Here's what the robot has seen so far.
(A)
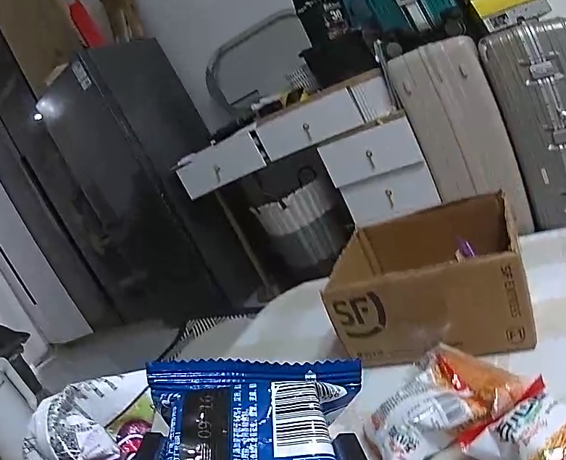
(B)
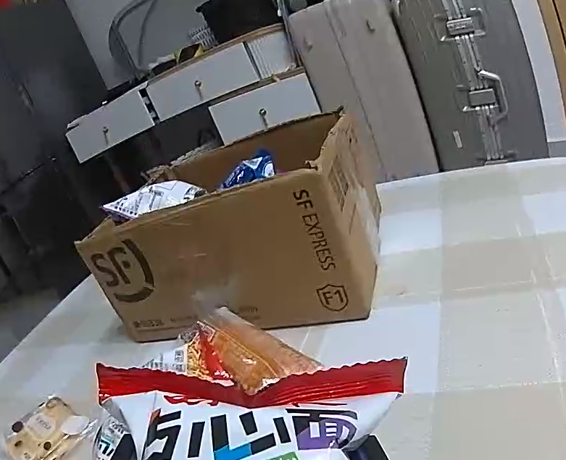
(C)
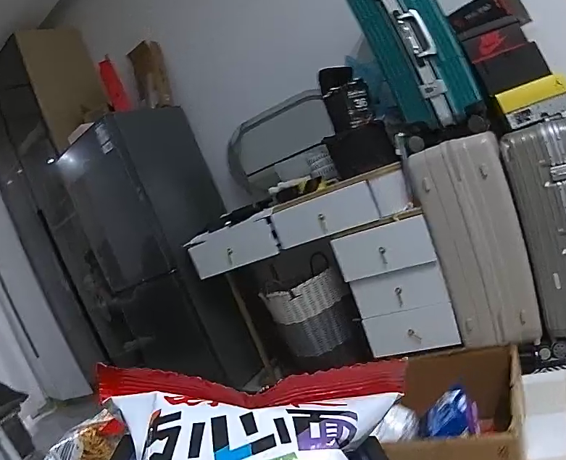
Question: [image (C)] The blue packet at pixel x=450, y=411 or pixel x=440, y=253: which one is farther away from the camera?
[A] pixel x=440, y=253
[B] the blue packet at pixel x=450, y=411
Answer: [A]

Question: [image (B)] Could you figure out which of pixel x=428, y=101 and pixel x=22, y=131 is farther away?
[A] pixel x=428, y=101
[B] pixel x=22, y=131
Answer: [B]

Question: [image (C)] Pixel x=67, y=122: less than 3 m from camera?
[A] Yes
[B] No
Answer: [A]

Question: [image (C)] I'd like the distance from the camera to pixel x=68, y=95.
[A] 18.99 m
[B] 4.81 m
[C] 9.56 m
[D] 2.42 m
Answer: [D]

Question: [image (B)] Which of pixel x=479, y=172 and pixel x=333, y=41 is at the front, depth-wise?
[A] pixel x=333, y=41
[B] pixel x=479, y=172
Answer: [B]

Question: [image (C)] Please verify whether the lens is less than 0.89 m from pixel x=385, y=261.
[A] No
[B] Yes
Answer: [A]

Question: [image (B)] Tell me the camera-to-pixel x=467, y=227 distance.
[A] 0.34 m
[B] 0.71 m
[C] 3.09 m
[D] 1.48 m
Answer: [A]

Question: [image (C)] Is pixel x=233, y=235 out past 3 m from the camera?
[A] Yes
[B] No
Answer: [B]

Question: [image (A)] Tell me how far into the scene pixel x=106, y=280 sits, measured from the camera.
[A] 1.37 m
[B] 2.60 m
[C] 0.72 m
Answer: [B]

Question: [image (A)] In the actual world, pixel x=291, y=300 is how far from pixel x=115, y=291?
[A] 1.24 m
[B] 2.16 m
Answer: [B]

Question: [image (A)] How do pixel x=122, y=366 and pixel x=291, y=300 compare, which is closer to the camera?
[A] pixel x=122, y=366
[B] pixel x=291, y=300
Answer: [B]

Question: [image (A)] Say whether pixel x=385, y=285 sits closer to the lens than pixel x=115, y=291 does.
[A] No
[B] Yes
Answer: [B]

